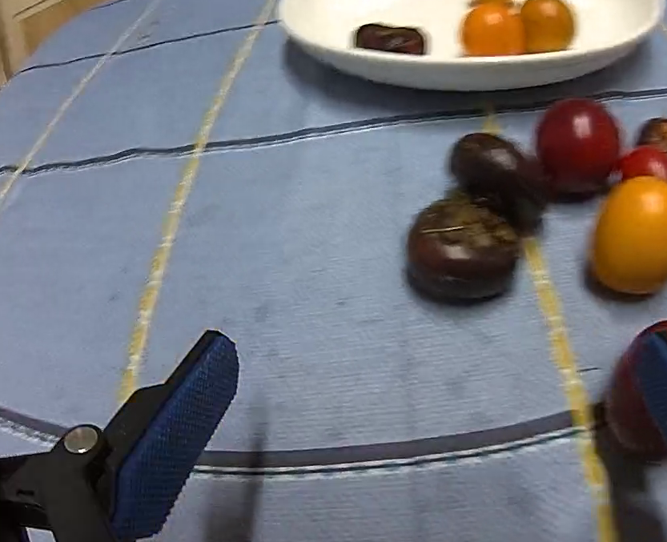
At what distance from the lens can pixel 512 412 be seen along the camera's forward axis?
141 mm

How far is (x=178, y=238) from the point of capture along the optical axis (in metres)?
0.22

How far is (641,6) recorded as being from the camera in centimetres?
23.8

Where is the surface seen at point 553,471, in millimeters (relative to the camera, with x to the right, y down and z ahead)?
(61, 61, 126)

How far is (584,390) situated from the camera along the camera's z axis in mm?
138

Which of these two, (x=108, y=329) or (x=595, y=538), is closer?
(x=595, y=538)

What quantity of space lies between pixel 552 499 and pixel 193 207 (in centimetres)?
19.5

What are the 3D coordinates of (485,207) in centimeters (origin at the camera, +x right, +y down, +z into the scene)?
(5.3, -2.2, 16.4)

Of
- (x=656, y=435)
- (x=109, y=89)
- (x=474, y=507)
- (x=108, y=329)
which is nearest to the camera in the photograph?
(x=656, y=435)

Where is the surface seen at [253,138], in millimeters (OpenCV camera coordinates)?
(-45, -70, 259)

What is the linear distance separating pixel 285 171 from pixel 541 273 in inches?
5.07

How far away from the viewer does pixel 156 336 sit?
0.19m

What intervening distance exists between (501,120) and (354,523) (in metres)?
0.20

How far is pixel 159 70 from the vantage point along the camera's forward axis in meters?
0.35

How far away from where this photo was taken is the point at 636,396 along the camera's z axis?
0.354ft

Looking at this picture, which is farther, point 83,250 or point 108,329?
point 83,250

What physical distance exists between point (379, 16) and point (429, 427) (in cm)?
29.2

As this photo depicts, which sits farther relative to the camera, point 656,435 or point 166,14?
point 166,14

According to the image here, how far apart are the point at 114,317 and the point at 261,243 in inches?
2.91

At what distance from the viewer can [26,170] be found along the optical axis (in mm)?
297

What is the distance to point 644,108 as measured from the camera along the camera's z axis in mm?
214

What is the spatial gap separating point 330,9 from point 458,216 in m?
0.24

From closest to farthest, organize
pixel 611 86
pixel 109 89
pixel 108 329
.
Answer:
1. pixel 108 329
2. pixel 611 86
3. pixel 109 89
